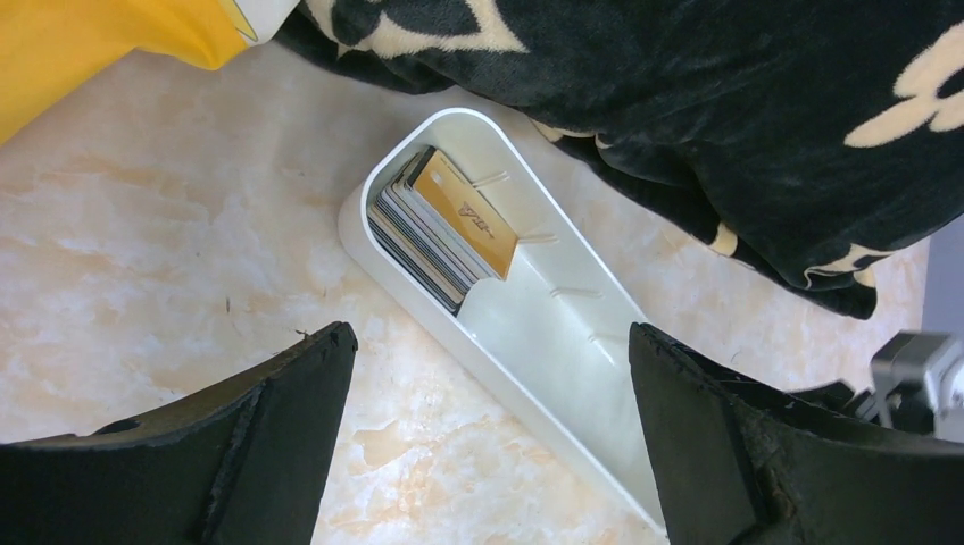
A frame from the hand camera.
How far is the long white tray at (537, 335) to the tan credit card at (443, 186)? Reply in plain English.
Approximately 144 mm.
How much distance separates the camera from the tan credit card at (443, 186)? Reply in plain English.
Maybe 323 mm.
Tell me the distance from the camera to the long white tray at (537, 335). Reply in plain English.
Around 393 mm.
In the real world, how long is the tan credit card at (443, 186)? Reply in plain English.
Estimated 89 mm.
